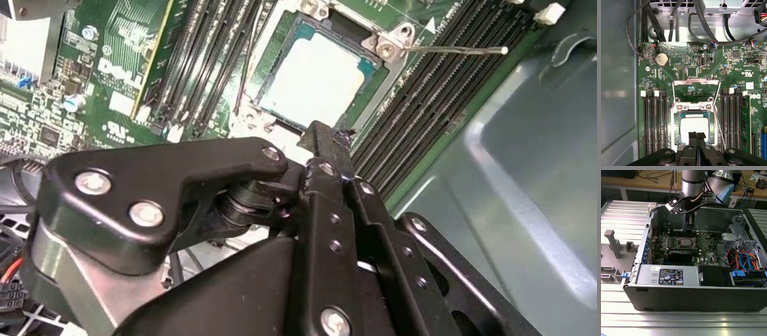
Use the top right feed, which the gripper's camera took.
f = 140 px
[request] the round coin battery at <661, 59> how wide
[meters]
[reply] Around 0.023 meters.
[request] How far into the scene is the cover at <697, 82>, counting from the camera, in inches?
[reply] Around 8.8 inches.
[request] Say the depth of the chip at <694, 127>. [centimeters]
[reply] Around 21.5 centimeters.
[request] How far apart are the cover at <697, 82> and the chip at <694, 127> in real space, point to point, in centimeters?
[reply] Around 7.1 centimeters.
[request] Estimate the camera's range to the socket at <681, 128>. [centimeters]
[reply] Around 21.5 centimeters.
